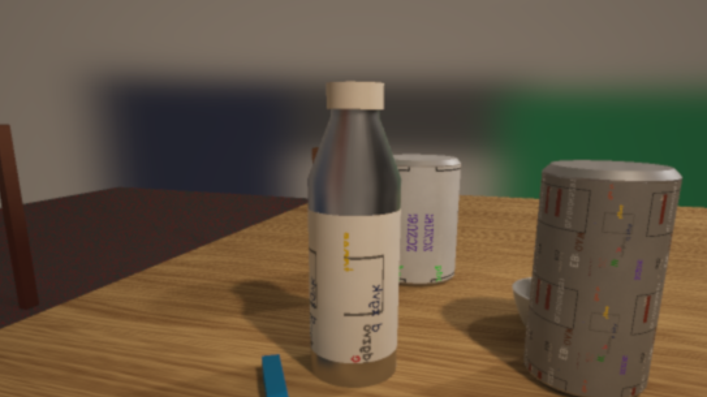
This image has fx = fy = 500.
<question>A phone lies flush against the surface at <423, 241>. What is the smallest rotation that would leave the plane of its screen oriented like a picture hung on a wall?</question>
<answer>0 degrees</answer>
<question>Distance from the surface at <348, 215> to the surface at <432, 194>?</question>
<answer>7.1 in</answer>
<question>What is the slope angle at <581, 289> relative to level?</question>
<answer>90 degrees</answer>
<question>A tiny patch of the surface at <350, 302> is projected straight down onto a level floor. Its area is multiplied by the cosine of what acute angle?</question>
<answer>90 degrees</answer>
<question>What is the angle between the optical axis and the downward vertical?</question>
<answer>81 degrees</answer>
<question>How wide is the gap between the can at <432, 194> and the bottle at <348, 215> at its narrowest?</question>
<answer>4.8 in</answer>
